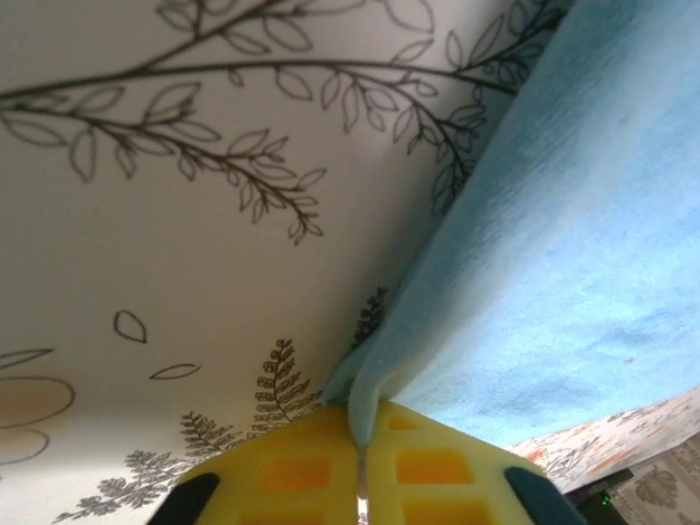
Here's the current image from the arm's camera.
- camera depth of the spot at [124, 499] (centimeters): 8.3
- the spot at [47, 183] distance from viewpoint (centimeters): 4.0
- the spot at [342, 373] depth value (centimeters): 8.3
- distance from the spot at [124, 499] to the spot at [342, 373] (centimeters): 4.9
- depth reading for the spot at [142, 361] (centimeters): 6.0
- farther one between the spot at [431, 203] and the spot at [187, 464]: spot at [187, 464]
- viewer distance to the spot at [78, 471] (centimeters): 7.1
